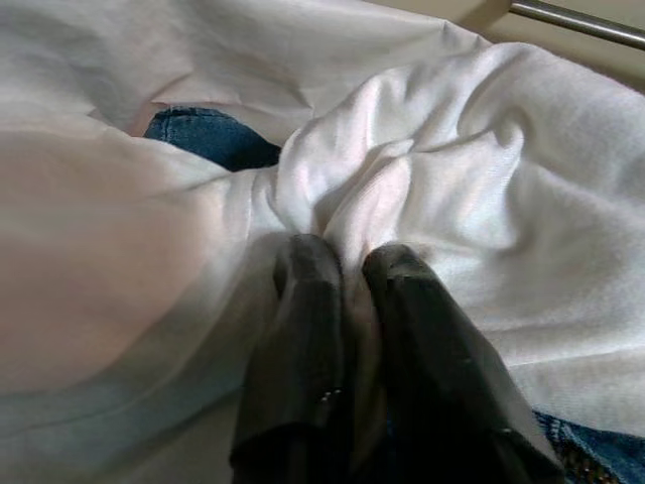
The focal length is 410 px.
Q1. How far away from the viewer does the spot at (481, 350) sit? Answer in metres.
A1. About 0.061 meters.

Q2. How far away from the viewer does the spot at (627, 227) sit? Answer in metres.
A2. About 0.083 meters.

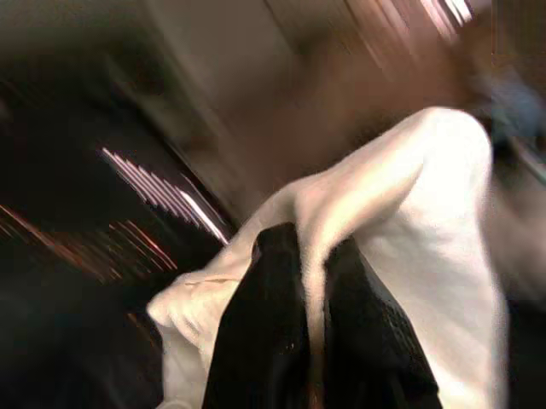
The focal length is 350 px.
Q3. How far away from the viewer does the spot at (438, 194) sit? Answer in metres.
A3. About 0.085 meters.

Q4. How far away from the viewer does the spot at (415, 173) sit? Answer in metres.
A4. About 0.082 meters.

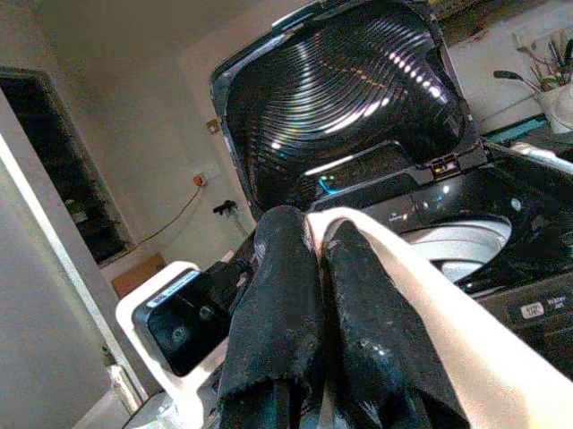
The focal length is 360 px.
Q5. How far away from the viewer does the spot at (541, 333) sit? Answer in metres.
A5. About 0.376 meters.

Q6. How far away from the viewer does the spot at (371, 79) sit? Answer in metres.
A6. About 0.729 meters.

